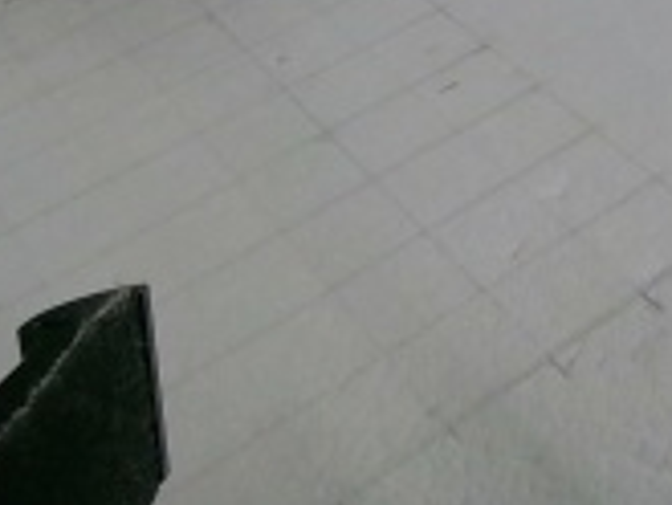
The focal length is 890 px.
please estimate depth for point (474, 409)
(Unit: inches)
Roughly 6 inches
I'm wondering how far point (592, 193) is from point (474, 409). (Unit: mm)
Roughly 58 millimetres
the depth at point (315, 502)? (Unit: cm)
Roughly 15 centimetres
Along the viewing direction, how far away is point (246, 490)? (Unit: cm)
Roughly 15 centimetres
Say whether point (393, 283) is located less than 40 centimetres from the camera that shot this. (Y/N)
Y
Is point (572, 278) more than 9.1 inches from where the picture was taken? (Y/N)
N
